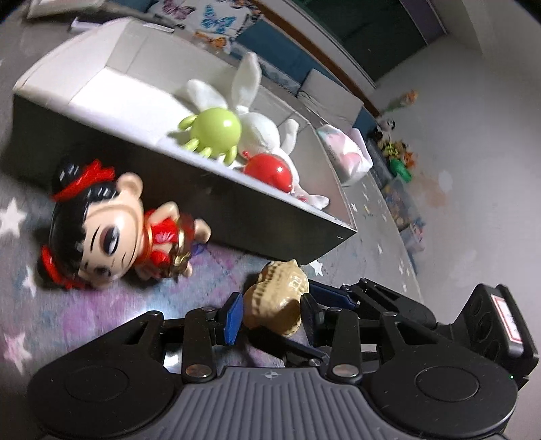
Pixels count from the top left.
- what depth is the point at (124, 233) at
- About 10.4 centimetres.
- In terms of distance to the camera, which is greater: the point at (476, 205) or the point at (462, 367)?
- The point at (476, 205).
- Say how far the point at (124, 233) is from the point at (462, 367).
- About 14.2 centimetres.
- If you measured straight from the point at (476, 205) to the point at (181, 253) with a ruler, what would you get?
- About 228.7 centimetres.
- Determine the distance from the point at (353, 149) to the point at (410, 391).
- About 47.1 centimetres.
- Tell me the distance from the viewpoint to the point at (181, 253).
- About 13.2 centimetres.
